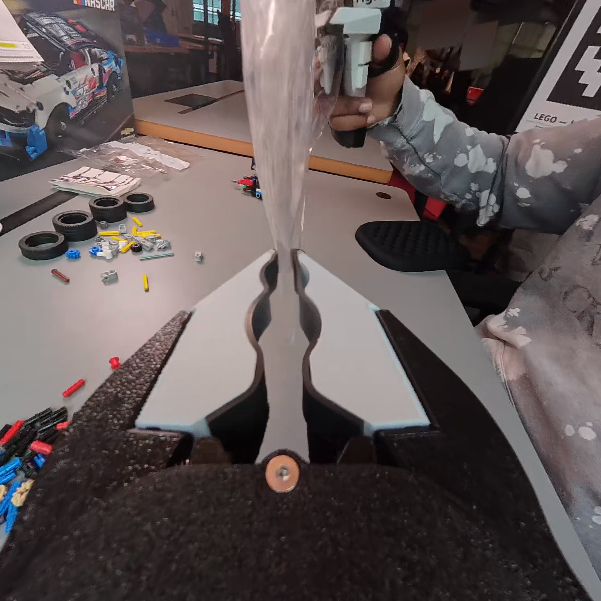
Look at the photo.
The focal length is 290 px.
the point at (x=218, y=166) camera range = 625mm
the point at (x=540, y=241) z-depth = 1046mm
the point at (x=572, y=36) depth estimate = 565mm
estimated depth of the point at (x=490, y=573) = 44mm
